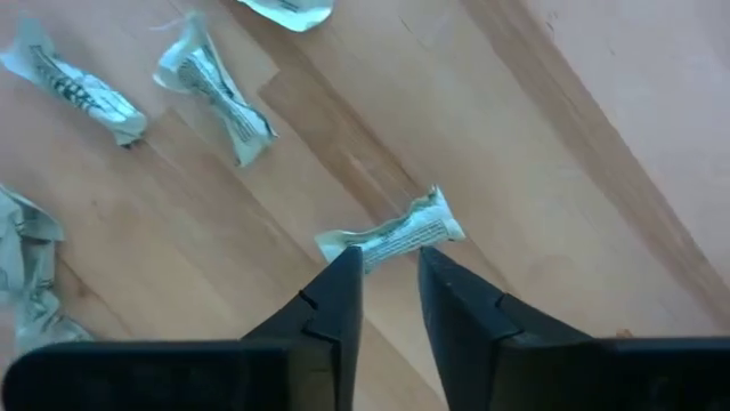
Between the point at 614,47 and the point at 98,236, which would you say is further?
the point at 98,236

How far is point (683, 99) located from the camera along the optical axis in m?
0.143

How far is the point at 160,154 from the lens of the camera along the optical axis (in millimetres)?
155

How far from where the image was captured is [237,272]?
0.543 feet

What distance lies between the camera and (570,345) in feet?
0.150

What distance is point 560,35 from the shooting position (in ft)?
0.459

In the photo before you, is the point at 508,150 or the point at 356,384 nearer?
the point at 508,150

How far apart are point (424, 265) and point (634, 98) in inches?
4.52

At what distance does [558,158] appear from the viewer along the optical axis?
15.0cm

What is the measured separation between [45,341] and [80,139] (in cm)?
9.8

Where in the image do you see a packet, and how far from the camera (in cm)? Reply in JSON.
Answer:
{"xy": [395, 233], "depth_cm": 15.1}

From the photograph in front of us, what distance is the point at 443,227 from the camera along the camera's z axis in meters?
0.150

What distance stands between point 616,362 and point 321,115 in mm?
130

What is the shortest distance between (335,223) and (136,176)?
0.088m

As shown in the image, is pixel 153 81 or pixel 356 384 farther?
pixel 356 384

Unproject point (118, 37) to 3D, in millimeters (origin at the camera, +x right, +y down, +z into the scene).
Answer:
(-97, -66, 145)

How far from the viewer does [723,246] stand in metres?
0.155

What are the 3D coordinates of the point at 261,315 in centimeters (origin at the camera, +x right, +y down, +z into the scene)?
(-4.7, 5.2, 17.0)
